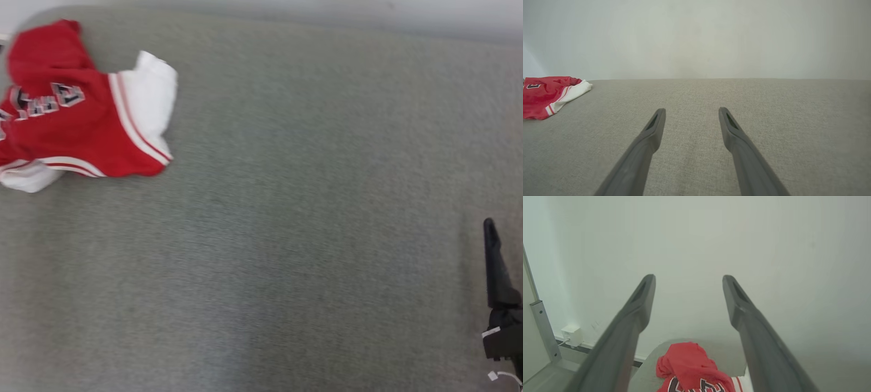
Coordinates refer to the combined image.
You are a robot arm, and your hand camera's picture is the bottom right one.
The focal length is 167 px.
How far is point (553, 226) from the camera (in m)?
0.75
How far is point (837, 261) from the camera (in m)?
0.45
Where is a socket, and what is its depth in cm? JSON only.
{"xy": [573, 337], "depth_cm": 83.5}
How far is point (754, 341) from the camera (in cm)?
6.9
